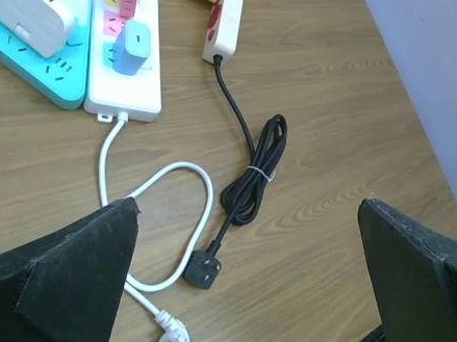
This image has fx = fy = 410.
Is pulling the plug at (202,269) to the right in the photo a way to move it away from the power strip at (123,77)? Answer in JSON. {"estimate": "yes"}
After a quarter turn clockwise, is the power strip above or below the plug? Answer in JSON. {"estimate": "above"}
